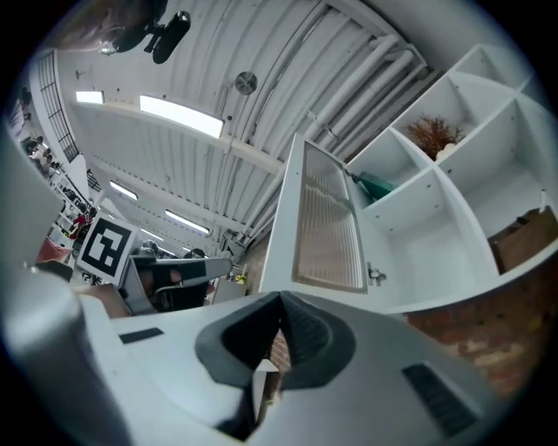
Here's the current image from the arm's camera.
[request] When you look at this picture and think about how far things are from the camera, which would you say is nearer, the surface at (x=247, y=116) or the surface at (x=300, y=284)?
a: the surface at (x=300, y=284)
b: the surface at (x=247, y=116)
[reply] a
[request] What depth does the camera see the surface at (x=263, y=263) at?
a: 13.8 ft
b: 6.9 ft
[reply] b
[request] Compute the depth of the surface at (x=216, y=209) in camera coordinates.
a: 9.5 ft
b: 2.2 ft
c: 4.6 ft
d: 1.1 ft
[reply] a
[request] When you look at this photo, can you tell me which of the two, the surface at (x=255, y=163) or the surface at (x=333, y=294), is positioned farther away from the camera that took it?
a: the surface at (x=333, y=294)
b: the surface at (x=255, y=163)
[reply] b
